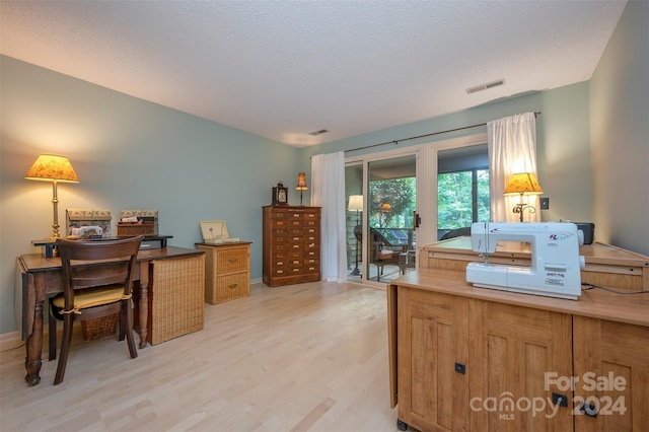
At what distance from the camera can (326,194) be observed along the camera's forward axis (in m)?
4.62

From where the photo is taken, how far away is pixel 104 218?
2.67 metres

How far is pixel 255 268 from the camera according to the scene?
167 inches

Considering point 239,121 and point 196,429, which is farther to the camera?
point 239,121

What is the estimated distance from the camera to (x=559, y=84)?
2646 millimetres

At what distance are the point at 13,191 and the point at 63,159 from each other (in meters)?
0.54

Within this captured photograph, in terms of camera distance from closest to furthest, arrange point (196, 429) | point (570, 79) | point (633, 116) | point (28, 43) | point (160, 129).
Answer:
point (196, 429) < point (633, 116) < point (28, 43) < point (570, 79) < point (160, 129)

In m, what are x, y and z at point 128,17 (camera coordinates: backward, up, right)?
(-1.79, 1.37, -1.35)

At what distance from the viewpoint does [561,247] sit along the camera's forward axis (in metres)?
1.10

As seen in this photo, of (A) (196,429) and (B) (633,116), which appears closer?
(A) (196,429)

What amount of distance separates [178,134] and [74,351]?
251cm

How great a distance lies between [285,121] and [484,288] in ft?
10.7

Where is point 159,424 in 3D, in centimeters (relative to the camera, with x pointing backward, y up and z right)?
(-134, -108, -85)

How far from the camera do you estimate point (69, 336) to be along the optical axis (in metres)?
1.68

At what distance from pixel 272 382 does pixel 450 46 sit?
9.26 ft

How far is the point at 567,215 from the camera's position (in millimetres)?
2691

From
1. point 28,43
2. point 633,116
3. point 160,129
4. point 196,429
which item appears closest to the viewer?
point 196,429

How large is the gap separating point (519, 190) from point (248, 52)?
2.75 meters

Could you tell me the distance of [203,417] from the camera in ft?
4.58

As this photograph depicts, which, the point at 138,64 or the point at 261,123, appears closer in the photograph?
the point at 138,64

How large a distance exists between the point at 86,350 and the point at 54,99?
7.62 ft

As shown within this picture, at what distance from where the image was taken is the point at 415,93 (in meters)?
2.87

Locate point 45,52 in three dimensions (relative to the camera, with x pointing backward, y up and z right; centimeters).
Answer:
(-217, 137, -234)
